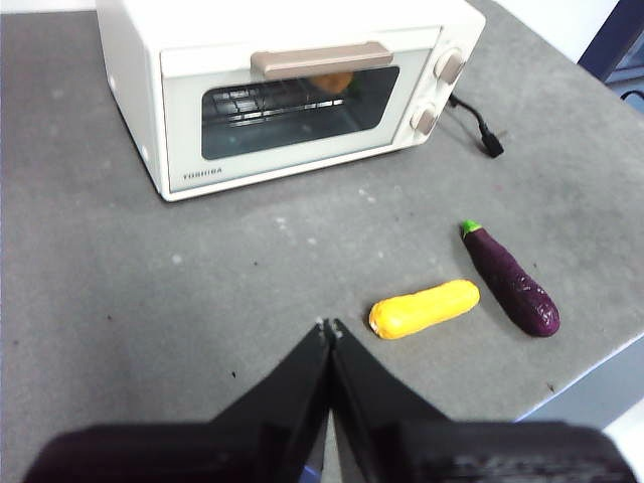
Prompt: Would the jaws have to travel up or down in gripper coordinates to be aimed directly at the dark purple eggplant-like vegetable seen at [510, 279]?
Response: Move down.

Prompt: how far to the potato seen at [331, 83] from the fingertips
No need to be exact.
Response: Estimated at 39 centimetres.

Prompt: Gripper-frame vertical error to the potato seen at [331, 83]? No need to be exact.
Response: Move 6 centimetres up.

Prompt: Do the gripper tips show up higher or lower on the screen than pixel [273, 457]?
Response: The gripper tips are higher in the photo.

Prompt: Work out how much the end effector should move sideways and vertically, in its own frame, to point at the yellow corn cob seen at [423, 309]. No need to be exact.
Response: Go 9 centimetres right and 15 centimetres down.

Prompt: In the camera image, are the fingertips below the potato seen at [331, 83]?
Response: Yes.

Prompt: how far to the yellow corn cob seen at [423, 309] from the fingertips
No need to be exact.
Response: Estimated at 34 centimetres.

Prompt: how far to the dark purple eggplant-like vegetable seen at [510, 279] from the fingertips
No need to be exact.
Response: Estimated at 44 centimetres.

